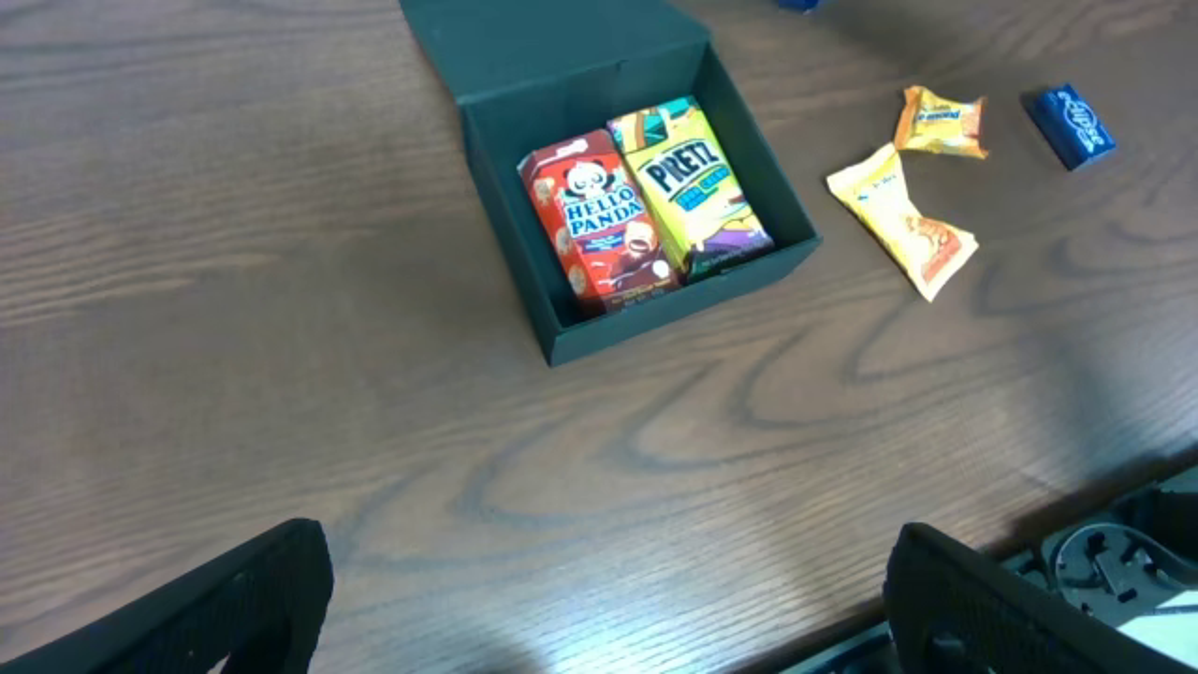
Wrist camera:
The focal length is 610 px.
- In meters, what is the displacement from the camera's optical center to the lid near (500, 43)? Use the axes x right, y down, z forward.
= (-0.077, -0.220, 0.455)
